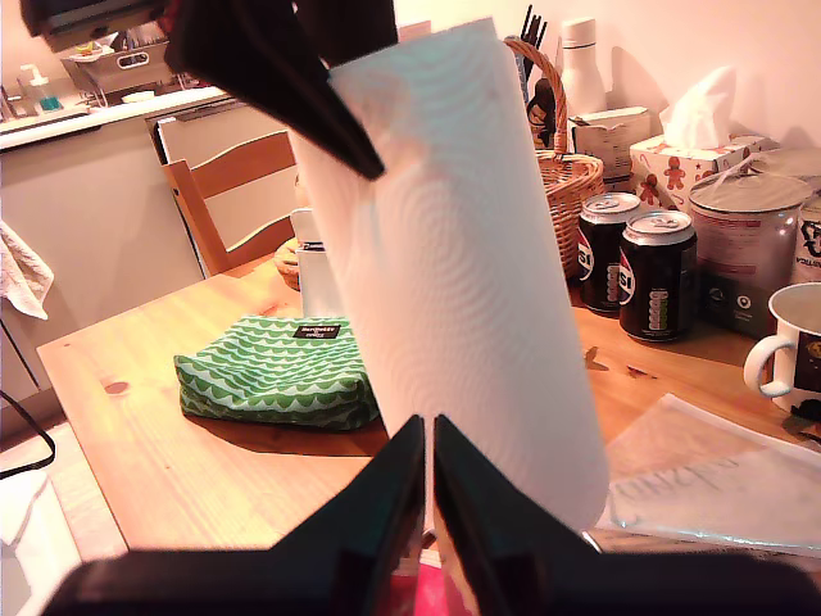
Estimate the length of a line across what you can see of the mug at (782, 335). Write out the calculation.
Real size ~ 9.4 cm
Opposite edges: (782, 289), (782, 408)
Apparent size = 408 - 289 = 119 px
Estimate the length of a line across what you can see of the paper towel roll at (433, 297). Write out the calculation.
Real size ~ 9.3 cm
Opposite edges: (349, 317), (560, 267)
Apparent size = sqrt((560 - 349)**2 + (317 - 267)**2) = 217 px
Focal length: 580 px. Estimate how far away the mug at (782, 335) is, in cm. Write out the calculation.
Depth = focal length * real size / apparent size = 580 * 9.4 / 119 = 45.8 cm
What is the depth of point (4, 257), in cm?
161.1
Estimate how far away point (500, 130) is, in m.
0.210
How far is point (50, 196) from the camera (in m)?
1.652
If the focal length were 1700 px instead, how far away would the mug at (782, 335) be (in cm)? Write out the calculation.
Depth = focal length * real size / apparent size = 1700 * 9.4 / 119 = 134.3 cm
